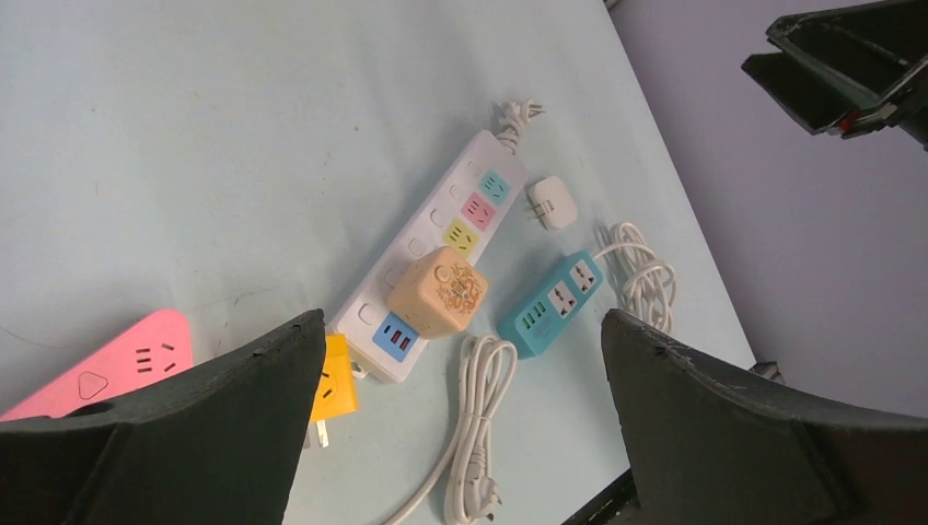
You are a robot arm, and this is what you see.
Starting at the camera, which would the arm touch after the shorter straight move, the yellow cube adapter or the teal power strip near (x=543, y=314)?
the yellow cube adapter
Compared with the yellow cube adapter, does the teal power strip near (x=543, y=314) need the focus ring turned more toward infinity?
yes
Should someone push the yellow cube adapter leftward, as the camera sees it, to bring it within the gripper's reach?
no
